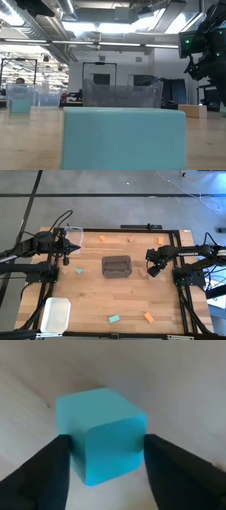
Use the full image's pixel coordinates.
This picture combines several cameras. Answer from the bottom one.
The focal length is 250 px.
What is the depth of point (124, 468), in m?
0.107
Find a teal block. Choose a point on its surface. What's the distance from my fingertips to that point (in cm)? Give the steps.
Where the fingertips would meet: pixel (107, 447), depth ≈ 10.9 cm
Teal block: pixel (101, 445), depth ≈ 10.0 cm
Forward = object depth - fingertip depth = 10.0 - 10.9 = -0.9 cm
Right of the fingertips ≈ -0.3 cm
Down from the fingertips ≈ -0.2 cm
Straight-line distance = √(forward² + right² + down²) = √((-0.9)² + (-0.3)² + (-0.2)²) = 1.0 cm
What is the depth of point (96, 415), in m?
0.103
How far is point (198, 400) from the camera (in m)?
0.131
